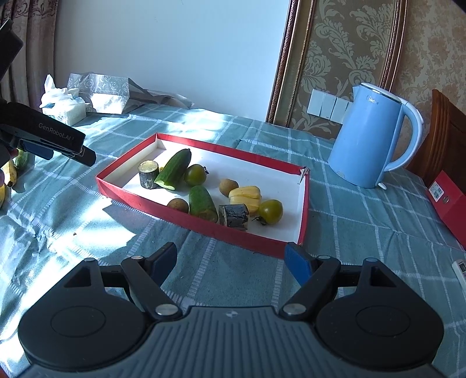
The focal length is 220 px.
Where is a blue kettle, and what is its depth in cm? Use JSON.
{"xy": [361, 154], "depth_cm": 42.5}
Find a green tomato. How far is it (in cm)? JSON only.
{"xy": [196, 174], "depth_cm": 33.6}
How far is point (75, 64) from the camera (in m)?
0.777
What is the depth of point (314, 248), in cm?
28.9
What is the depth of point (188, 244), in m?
0.269
